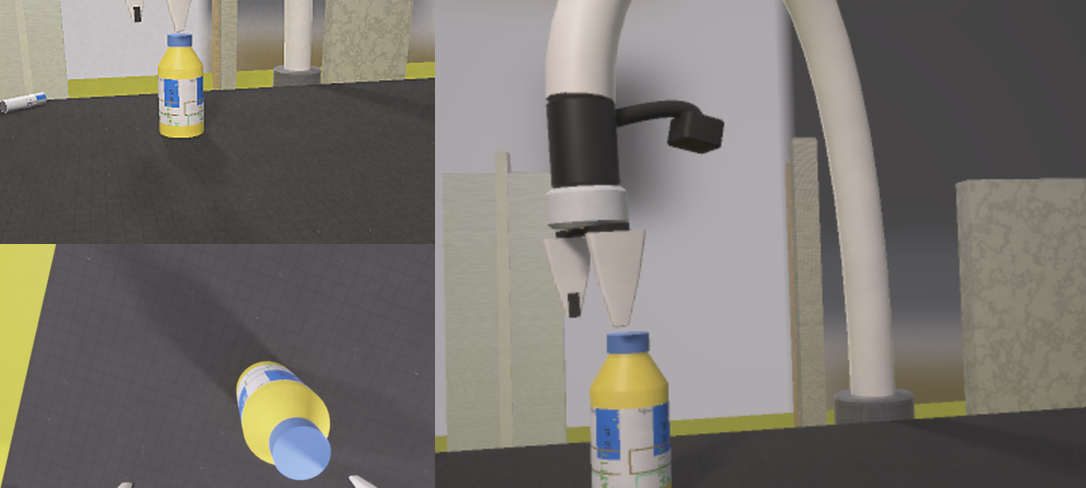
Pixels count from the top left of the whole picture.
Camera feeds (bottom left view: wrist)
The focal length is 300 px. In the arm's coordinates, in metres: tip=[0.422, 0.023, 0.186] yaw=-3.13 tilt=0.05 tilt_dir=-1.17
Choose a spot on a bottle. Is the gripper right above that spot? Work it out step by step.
Bottle: at (283, 420)
Spot straight below the gripper: (231, 406)
Gap right in the image ~ 0.026 m
Gap up in the image ~ 0.027 m (measured in the arm's xy plane; from this camera angle, the point appears below the landing spot)
Image right, in the arm's axes = (cos(yaw), sin(yaw)) = (cos(-3.13), sin(-3.13)) = (-1.000, -0.012)
Image up, in the arm's axes = (-sin(yaw), cos(yaw)) = (0.012, -1.000)
Move = gap right * image right + gap up * image up = 0.026 * (-1.000, -0.012) + 0.027 * (0.012, -1.000) = (-0.026, -0.027) m
Goal = tip + move = (0.422, 0.023) + (-0.026, -0.027) = (0.396, -0.004) m
Distance to move = sqrt((-0.026)**2 + (-0.027)**2) = 0.037 m
Lined up (within 0.02 m)? 0.037 >= 0.02, so no
